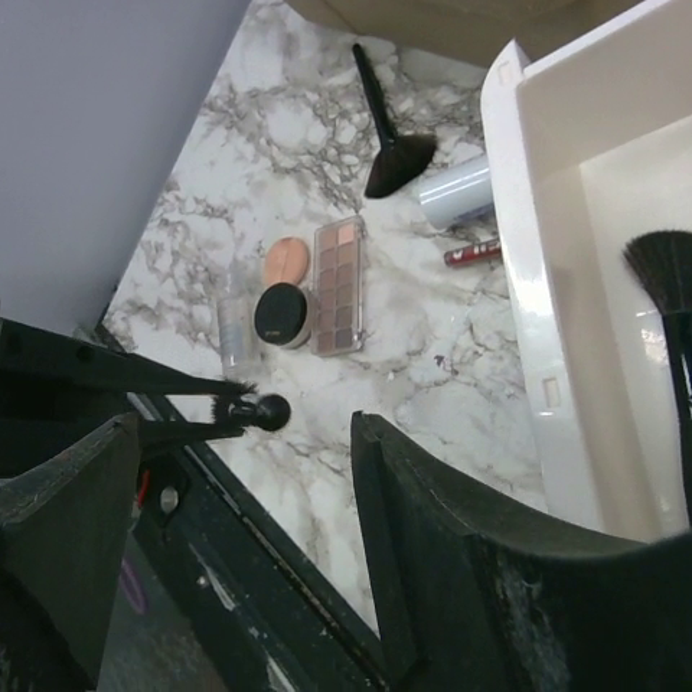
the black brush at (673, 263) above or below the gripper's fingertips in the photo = above
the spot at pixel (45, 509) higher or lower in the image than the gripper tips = lower
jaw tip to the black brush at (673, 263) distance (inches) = 6.7
